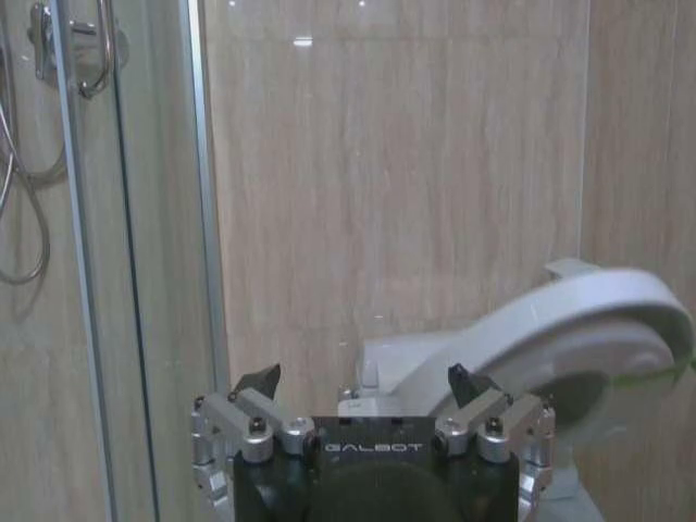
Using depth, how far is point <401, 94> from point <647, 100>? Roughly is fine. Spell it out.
fifty-nine centimetres

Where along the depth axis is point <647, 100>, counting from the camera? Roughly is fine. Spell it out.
eighty-three centimetres

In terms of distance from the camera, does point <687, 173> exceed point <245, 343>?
no

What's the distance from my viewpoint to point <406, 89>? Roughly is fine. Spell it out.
ninety-eight centimetres

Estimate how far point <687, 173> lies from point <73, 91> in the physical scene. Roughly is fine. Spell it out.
one hundred sixteen centimetres

